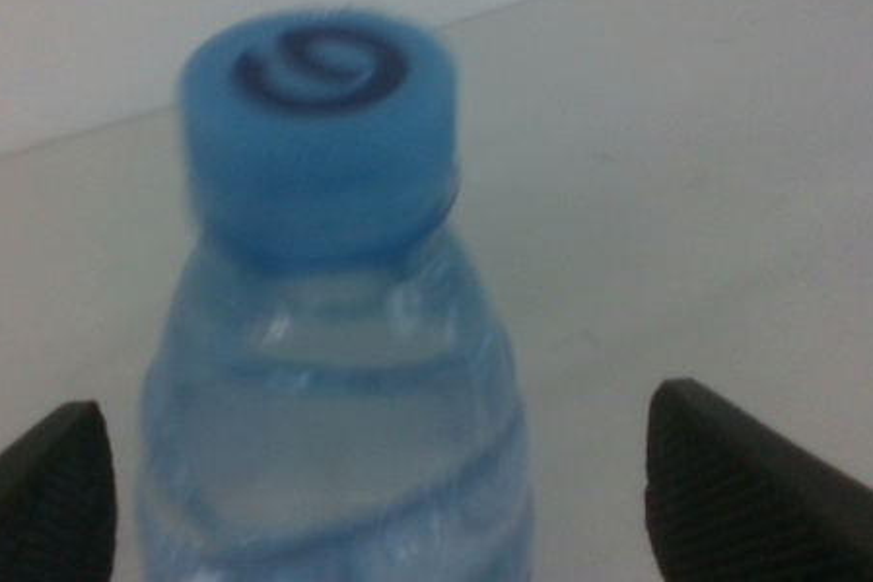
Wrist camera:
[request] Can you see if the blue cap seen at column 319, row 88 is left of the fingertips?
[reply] Yes
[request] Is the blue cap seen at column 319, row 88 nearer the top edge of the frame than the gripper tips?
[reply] Yes.
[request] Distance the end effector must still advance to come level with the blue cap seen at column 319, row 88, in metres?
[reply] 0.329 m in the pointing direction.
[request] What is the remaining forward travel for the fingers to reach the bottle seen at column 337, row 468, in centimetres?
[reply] 11.7 cm more.
